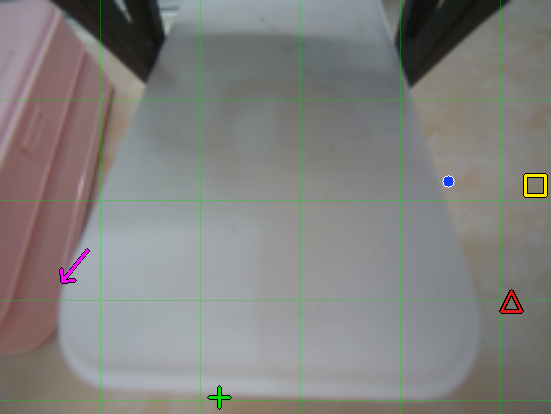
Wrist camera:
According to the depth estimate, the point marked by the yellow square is 15.3cm from the camera.
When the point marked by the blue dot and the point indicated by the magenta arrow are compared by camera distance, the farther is the point marked by the blue dot.
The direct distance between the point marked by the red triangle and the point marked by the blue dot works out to 7.4cm.
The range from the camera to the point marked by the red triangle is 12.6cm.
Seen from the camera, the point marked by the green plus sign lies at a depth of 11.5cm.
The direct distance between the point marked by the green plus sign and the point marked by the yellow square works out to 23.2cm.
